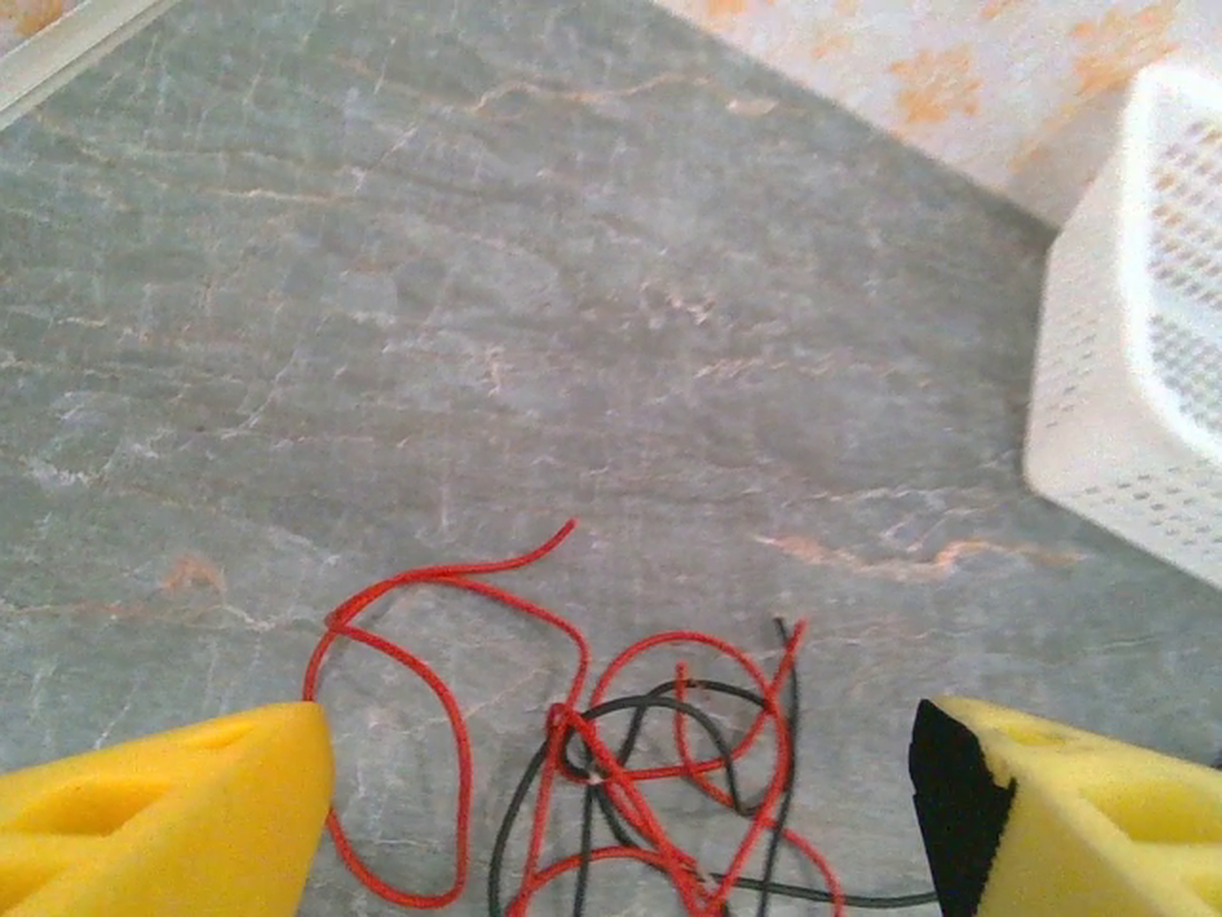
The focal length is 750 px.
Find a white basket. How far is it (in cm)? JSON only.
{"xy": [1127, 400], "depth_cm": 29.0}
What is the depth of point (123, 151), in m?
0.319
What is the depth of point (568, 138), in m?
0.397
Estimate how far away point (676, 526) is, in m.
0.316
